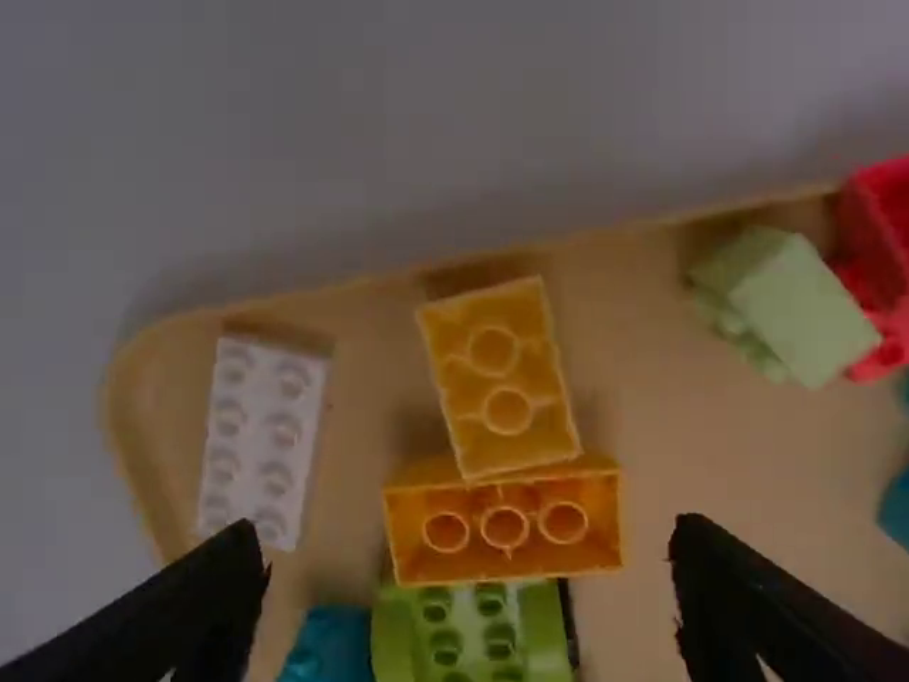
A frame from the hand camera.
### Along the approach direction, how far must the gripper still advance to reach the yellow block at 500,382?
5.3 centimeters

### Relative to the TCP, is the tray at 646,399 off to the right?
yep

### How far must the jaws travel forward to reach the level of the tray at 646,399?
7.2 centimeters

